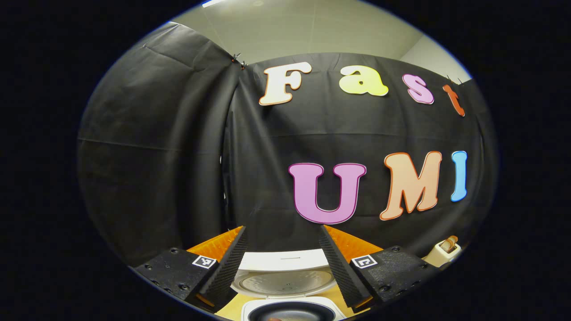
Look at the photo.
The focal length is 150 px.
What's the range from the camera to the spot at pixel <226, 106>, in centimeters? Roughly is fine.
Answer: ~64 centimeters.
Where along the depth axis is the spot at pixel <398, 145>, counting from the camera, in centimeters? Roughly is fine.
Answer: ~43 centimeters.
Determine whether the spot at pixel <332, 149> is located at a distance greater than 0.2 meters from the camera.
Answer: Yes.
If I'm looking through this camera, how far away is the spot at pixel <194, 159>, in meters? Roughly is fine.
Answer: ~0.48 meters.
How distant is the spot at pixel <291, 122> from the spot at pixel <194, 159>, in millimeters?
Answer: ~447 millimeters.
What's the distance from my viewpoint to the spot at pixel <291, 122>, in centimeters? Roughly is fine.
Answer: ~61 centimeters.
